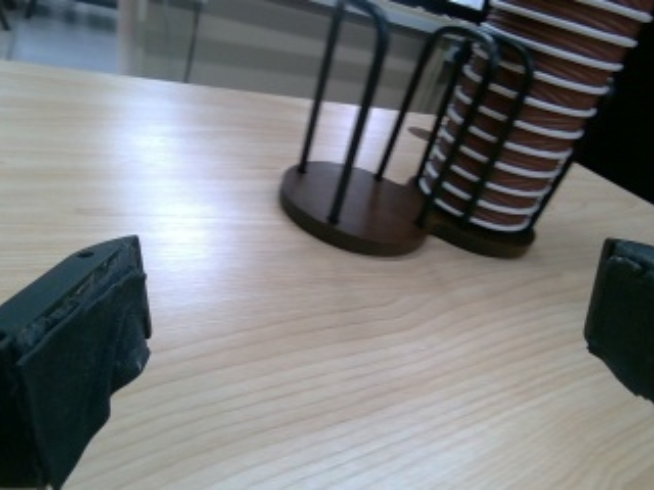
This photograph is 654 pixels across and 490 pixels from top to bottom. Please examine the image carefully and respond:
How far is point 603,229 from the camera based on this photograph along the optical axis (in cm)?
43.7

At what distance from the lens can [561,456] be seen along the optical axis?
182 millimetres

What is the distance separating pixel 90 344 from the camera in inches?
2.70

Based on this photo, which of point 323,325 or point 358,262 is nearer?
point 323,325

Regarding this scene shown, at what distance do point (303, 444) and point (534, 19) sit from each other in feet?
0.832

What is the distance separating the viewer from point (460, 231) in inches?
12.21

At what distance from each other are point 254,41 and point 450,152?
1.422 m

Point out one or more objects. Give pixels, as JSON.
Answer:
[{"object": "black wire cup holder", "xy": [358, 201]}]

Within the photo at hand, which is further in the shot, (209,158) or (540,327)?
(209,158)

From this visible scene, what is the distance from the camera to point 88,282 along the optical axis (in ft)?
0.229

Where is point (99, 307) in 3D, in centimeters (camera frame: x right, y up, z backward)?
(-3.6, -1.0, -7.0)

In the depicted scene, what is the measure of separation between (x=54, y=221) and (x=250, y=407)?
0.463 ft

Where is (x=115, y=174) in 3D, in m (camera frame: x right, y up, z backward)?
(-0.131, 0.043, -0.271)

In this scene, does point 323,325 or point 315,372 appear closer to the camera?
point 315,372

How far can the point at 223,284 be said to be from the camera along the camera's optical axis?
0.703ft

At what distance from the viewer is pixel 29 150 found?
0.878 ft

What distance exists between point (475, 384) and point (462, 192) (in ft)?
0.484

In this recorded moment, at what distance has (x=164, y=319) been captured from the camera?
0.186m
